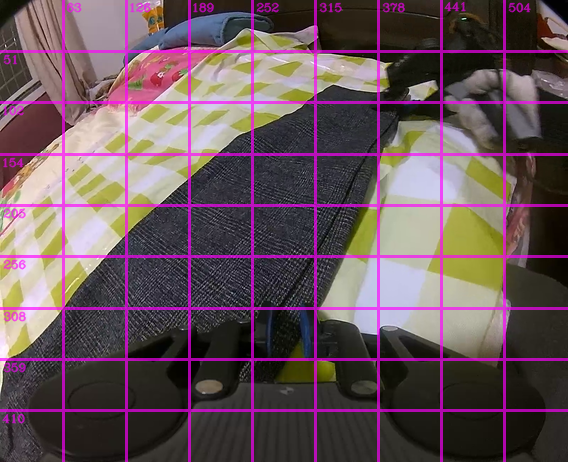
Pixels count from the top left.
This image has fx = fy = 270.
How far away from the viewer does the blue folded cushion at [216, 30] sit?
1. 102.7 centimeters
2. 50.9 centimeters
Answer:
2
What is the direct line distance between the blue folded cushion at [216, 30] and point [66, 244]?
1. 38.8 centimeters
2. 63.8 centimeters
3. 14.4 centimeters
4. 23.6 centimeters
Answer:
2
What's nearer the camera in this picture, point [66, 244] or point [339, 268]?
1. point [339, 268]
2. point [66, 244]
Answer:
1
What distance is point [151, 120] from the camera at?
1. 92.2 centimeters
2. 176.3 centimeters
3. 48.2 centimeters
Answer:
3
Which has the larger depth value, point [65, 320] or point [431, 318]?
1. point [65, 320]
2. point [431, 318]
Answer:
1
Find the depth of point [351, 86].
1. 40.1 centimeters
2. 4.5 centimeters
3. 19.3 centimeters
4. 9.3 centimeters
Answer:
1
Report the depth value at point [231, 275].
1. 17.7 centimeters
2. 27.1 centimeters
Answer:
1
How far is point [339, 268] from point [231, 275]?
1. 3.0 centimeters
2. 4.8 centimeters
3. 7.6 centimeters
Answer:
3
